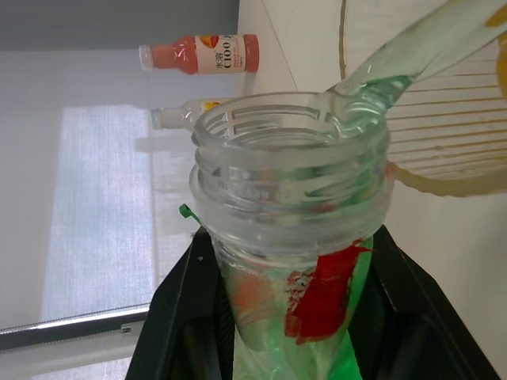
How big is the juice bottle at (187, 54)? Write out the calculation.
Actual size ≈ 19.6 cm
Opposite edges: (140, 56), (258, 53)
Size in the image = sqrt((258 - 140)^2 + (56 - 53)^2) = 118 px
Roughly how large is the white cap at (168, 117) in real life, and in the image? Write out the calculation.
Actual size ≈ 5.7 cm
Opposite edges: (152, 119), (183, 117)
Size in the image = sqrt((183 - 152)^2 + (119 - 117)^2) = 31 px
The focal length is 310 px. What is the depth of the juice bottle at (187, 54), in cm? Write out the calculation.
Distance = focal length * actual size / size in the image = 310 * 19.6 / 118 = 51.5 cm
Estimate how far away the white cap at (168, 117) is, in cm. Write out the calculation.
Distance = focal length * actual size / size in the image = 310 * 5.7 / 31 = 57.0 cm
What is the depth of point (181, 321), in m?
0.057
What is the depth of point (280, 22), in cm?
41.0
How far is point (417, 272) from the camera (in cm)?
6.5
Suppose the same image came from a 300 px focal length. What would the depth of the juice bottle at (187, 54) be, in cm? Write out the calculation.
Distance = focal length * actual size / size in the image = 300 * 19.6 / 118 = 49.8 cm
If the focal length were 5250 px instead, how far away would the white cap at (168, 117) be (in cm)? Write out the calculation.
Distance = focal length * actual size / size in the image = 5250 * 5.7 / 31 = 965.3 cm
